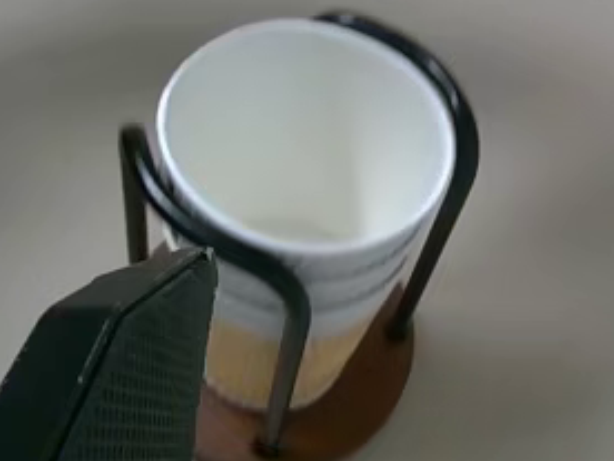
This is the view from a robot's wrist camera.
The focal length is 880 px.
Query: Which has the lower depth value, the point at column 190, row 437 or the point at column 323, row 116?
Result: The point at column 190, row 437
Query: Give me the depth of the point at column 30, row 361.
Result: 2.9 in
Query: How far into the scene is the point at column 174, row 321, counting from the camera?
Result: 3.5 in
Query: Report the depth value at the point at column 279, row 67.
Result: 9.4 in
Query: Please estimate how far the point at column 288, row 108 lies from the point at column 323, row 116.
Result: 0.4 in
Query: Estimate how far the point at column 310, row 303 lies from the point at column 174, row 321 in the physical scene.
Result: 5.1 in
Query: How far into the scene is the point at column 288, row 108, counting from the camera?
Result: 9.6 in
